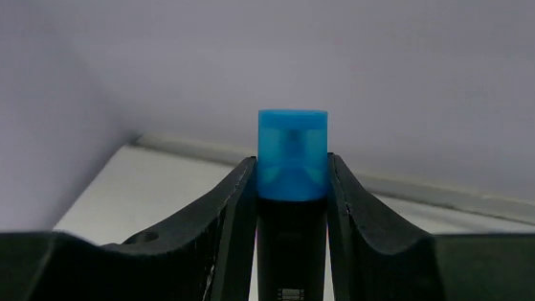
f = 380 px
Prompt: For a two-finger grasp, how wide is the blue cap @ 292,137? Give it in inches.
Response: 0.9

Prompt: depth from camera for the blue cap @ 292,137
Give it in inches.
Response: 4.7

